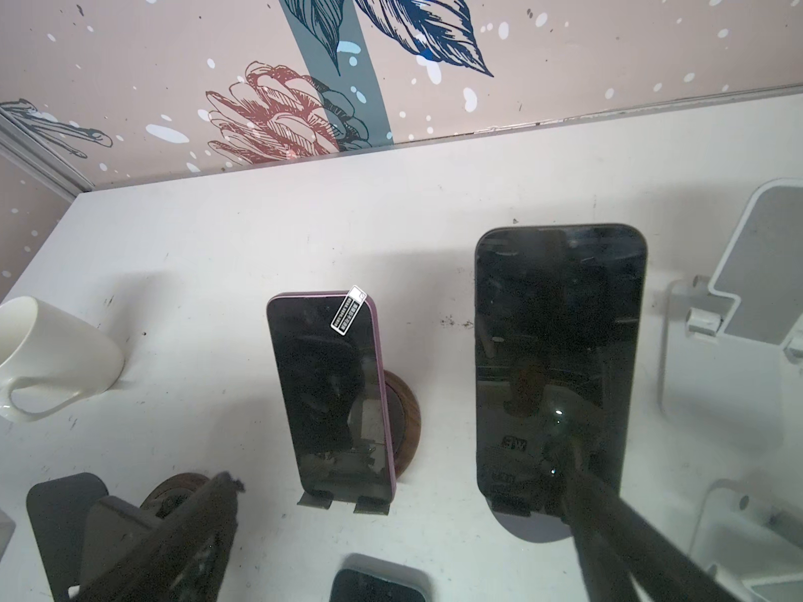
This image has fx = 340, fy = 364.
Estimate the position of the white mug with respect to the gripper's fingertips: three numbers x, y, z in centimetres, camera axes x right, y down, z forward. -34.0, -0.8, 21.3
